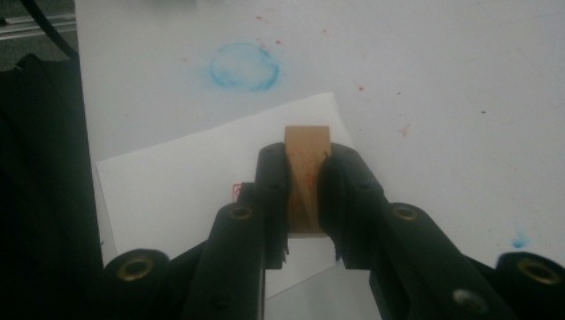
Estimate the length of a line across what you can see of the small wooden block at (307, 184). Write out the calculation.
Physical size ≈ 4.0 cm
Edge pixels: (307, 126), (307, 235)
Size in pixels = 235 - 126 = 109 px
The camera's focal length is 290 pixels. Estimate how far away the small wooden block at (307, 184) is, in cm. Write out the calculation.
Distance = focal length * physical size / size in pixels = 290 * 4.0 / 109 = 10.6 cm
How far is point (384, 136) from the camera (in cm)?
19.5
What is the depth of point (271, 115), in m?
0.191
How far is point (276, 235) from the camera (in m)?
0.078
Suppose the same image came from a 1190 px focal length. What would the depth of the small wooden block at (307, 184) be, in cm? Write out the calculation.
Distance = focal length * physical size / size in pixels = 1190 * 4.0 / 109 = 43.7 cm
